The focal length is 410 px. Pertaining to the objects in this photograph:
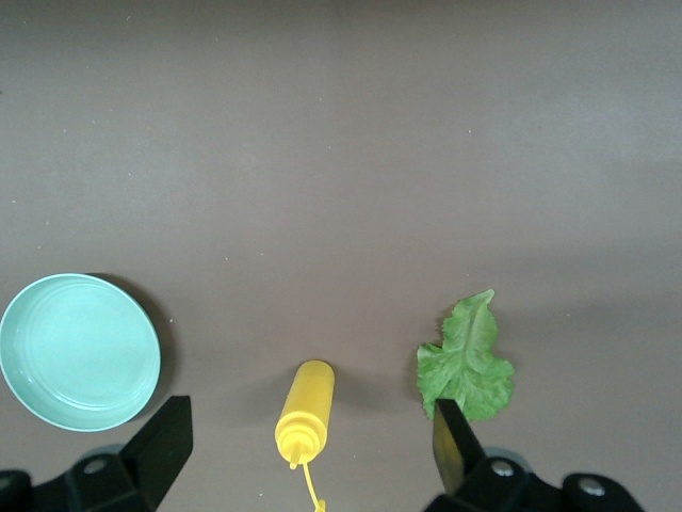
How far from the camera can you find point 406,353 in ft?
1.640

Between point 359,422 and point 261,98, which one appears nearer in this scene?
point 261,98

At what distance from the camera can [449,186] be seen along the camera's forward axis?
46.9cm

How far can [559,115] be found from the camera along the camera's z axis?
45.3 centimetres

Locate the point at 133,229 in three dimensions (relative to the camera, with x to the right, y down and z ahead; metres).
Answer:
(-0.252, -0.033, 0.492)

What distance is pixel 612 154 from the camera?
17.97 inches

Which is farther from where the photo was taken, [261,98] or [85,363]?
[85,363]

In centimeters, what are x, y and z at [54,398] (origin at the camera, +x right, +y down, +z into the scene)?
(-36.7, 17.9, 51.9)

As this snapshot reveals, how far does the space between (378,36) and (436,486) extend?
547 mm

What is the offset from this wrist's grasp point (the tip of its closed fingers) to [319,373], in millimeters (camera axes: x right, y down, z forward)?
(-17, 73, 307)

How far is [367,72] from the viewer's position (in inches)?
17.95

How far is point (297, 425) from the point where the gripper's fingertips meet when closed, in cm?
22.1

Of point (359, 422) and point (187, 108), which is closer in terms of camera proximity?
point (187, 108)

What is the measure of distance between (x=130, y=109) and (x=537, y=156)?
46.7 centimetres

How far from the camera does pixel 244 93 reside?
0.464 m

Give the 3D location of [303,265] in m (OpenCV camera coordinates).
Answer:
(-0.048, 0.009, 0.489)

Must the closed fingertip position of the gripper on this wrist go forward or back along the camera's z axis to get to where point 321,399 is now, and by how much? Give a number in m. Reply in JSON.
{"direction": "forward", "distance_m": 0.252}

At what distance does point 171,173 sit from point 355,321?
279 mm

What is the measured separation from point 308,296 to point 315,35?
29.4 centimetres

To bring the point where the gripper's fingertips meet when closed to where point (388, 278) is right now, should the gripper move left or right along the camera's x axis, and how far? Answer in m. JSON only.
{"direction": "right", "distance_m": 0.063}

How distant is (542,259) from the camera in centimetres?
47.6

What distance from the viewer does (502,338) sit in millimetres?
492

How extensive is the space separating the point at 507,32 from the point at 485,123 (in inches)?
3.85

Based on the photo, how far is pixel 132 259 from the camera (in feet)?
1.632

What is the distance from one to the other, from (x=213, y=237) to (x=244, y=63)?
0.658 feet
